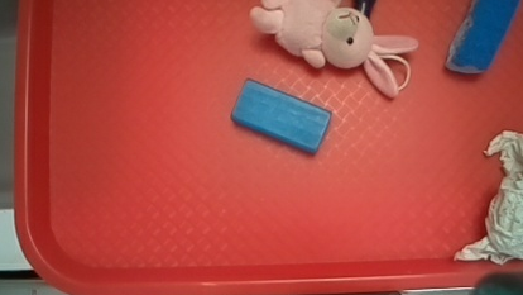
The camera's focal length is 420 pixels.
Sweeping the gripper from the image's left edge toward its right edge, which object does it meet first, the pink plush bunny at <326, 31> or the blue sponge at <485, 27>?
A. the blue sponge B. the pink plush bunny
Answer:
B. the pink plush bunny
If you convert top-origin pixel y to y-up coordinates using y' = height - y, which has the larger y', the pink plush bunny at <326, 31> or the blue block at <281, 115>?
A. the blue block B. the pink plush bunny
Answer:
B. the pink plush bunny
